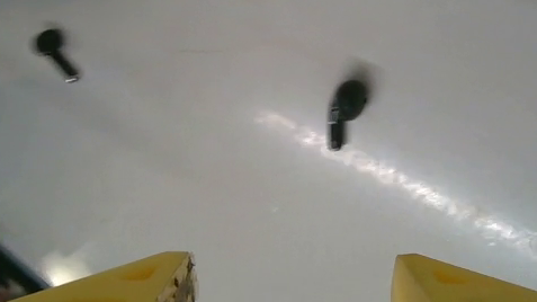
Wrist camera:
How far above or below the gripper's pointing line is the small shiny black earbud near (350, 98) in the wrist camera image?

Up 0.3 cm

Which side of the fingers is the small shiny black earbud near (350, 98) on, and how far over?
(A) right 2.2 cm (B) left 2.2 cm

A

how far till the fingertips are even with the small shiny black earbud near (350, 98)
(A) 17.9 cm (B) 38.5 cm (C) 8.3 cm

C

